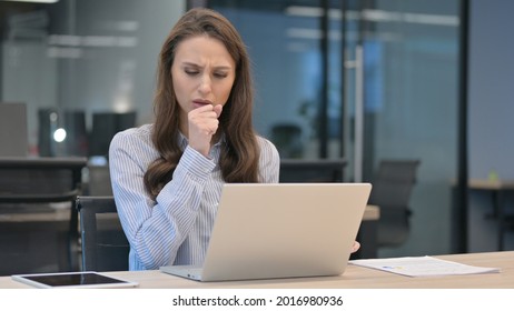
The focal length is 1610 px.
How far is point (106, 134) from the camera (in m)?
9.852
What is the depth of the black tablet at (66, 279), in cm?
302.0
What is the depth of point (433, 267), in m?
3.731
